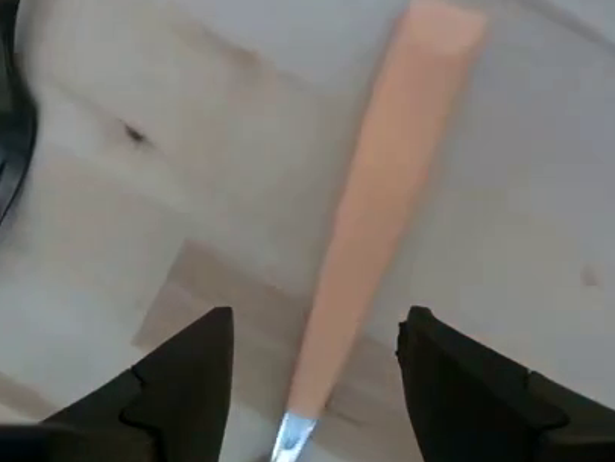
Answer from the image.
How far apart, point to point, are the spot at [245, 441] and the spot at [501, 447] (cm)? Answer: 10.2 cm or so.
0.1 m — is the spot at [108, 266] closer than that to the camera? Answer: no
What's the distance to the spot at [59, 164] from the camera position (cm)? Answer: Close to 13.4 cm.
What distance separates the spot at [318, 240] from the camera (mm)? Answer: About 134 mm from the camera.
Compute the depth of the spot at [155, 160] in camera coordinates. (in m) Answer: The camera is 0.132 m from the spot at [155, 160].
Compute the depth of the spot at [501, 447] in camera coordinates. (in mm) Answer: About 67 mm from the camera.
